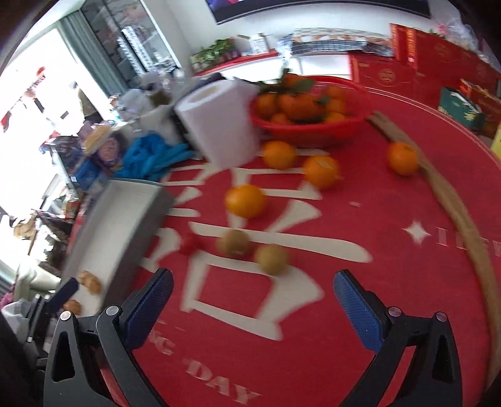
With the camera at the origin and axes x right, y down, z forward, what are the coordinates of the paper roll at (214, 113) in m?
-0.041, -0.108, 0.187

